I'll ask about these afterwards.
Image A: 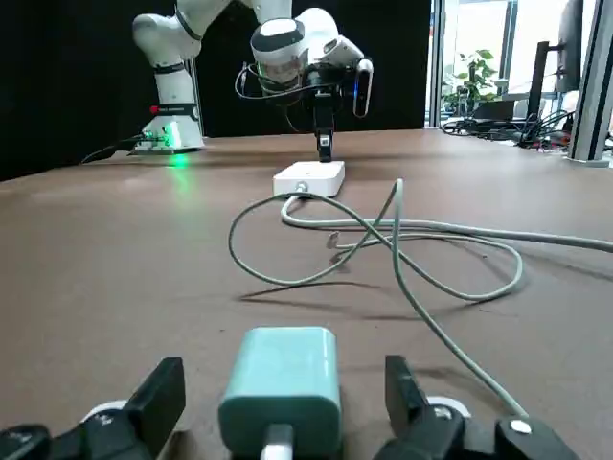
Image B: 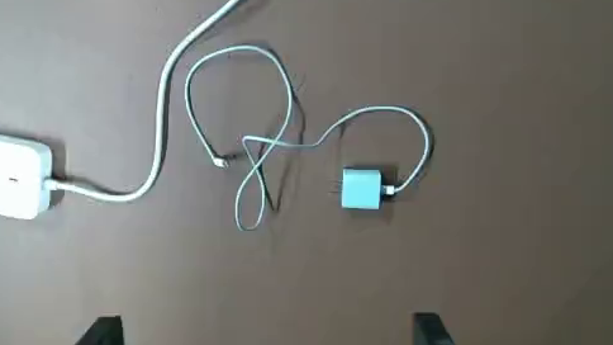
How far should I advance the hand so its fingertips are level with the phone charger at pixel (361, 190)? About 39.3 cm along the axis.
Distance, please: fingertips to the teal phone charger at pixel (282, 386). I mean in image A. Around 2.5 cm to the teal phone charger at pixel (282, 386).
